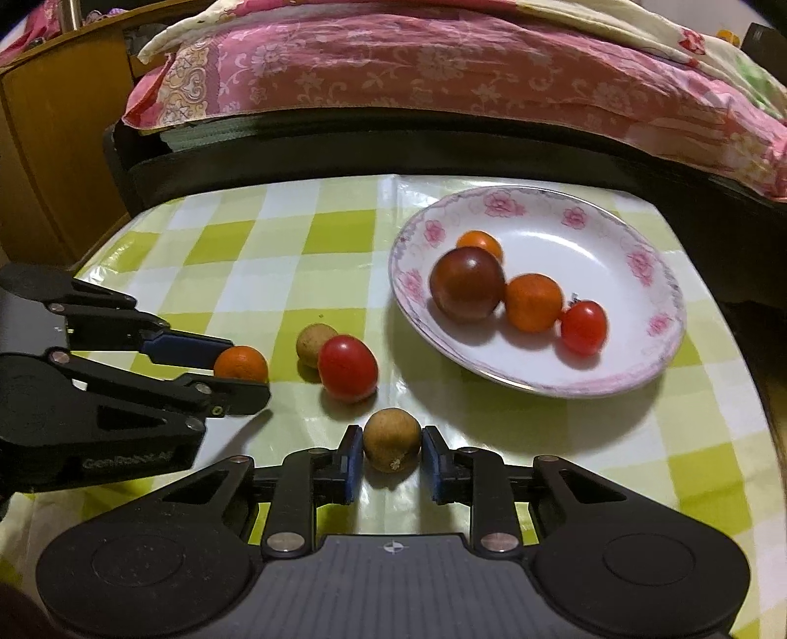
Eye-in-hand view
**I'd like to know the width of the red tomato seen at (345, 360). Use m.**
0.028 metres

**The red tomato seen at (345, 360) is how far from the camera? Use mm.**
173 millimetres

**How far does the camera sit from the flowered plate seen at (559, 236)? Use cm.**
24.5 centimetres

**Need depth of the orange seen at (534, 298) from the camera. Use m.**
0.182 metres

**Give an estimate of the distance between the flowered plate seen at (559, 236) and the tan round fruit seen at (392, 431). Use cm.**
20.3 centimetres

